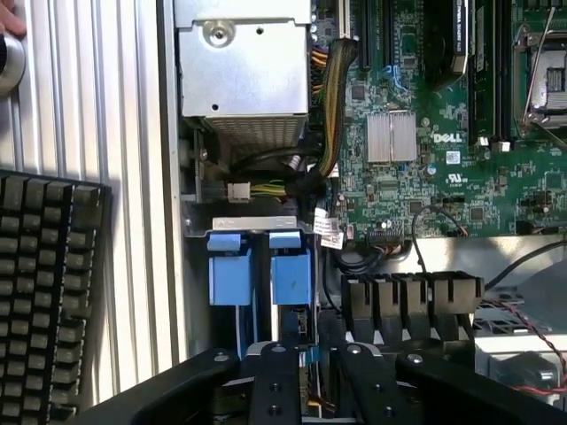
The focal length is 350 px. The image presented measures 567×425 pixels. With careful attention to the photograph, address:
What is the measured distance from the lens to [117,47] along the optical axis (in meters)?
0.333

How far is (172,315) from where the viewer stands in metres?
0.352

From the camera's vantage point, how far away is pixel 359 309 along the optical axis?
25.3cm

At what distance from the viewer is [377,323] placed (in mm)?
253

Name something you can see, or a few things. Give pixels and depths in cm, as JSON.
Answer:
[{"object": "black keyboard", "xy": [45, 291], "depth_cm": 30.8}, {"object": "disk", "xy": [291, 270], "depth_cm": 18.7}, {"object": "motherboard", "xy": [424, 142], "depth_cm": 32.0}]

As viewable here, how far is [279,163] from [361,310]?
14.8cm

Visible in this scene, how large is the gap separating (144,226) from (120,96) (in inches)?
5.03

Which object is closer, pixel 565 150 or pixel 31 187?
pixel 31 187

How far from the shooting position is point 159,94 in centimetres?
33.8

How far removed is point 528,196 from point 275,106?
0.923ft

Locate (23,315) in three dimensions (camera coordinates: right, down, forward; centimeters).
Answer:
(-23.4, 9.0, 31.1)

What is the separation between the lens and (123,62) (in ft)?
1.096

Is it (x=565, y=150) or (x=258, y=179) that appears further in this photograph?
(x=565, y=150)

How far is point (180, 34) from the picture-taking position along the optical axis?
170 mm

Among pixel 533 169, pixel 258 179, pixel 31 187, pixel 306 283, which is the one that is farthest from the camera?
pixel 533 169

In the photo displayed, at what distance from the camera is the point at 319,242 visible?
0.850ft

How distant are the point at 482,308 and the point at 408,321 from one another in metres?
0.103

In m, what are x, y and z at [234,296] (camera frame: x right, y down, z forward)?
(-0.026, 0.043, 0.187)
